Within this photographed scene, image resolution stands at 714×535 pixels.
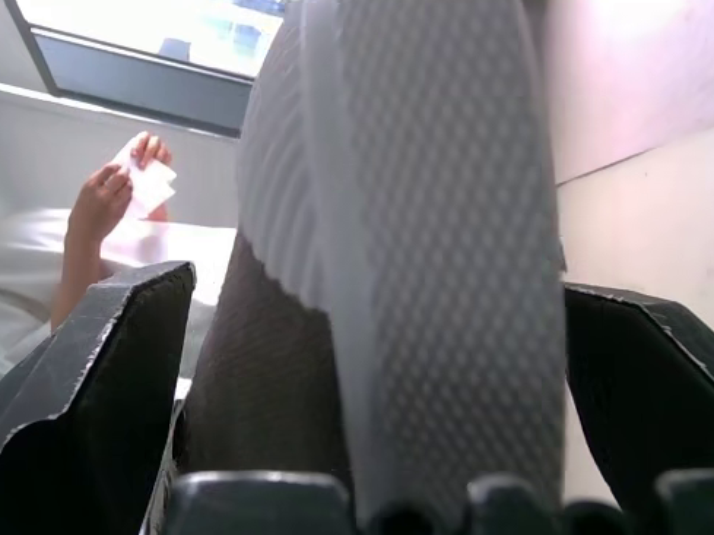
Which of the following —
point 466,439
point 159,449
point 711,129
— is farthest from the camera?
point 711,129

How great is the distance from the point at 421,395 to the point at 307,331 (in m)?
0.018

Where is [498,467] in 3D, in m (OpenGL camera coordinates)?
(0.015, -0.021, -0.062)

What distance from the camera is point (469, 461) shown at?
0.062 metres

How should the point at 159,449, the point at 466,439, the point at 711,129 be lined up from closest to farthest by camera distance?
the point at 466,439
the point at 159,449
the point at 711,129

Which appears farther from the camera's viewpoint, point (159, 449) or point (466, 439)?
point (159, 449)

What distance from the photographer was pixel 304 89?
0.070 meters

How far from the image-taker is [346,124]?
2.55 inches

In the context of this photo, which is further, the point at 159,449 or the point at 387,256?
the point at 159,449

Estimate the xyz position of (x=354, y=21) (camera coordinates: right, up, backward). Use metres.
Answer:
(0.000, 0.028, -0.066)

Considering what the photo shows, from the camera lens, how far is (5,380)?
6.2cm

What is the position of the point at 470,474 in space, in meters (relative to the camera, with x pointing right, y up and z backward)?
(0.012, -0.022, -0.062)

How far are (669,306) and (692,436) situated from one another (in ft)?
0.058

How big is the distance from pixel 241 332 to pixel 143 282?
0.055 feet

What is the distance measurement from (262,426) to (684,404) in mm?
52

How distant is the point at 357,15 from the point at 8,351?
0.957 m

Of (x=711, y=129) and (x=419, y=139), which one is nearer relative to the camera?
(x=419, y=139)

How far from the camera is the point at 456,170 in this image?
2.48 inches

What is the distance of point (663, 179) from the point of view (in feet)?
1.063

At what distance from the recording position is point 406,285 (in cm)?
6.2

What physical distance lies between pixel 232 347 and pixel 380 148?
0.036 meters

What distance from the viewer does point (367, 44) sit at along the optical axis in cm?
6.6

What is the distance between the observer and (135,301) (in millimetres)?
76
